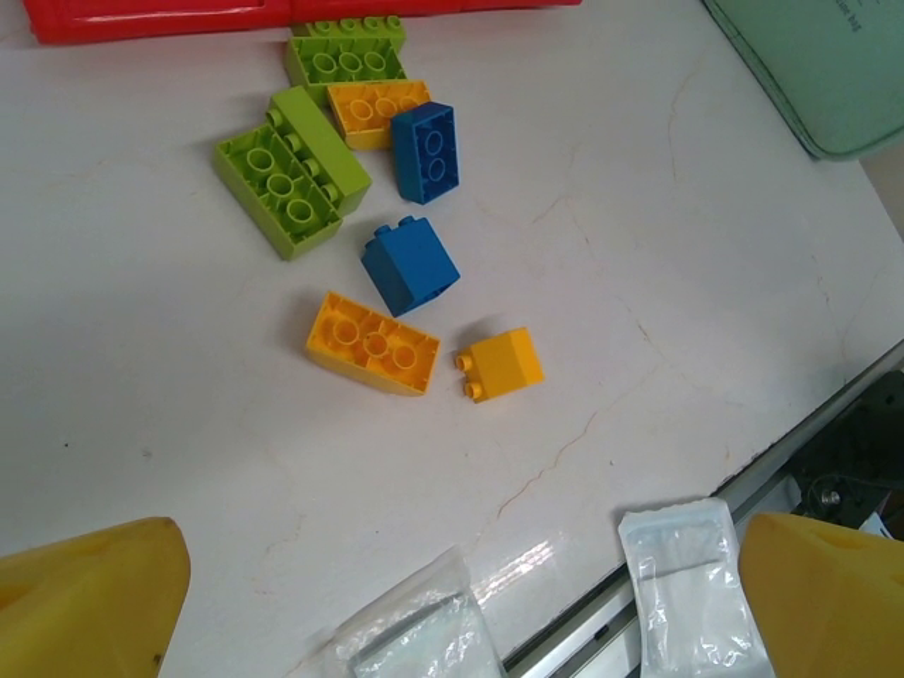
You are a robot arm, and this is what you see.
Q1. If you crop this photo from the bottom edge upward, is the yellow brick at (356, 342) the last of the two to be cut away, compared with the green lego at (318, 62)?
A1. No.

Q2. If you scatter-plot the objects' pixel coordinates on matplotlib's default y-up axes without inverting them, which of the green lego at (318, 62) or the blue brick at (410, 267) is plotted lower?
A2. The green lego.

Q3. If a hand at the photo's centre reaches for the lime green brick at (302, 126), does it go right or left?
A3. Left.

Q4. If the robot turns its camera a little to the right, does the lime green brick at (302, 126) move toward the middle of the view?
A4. No.

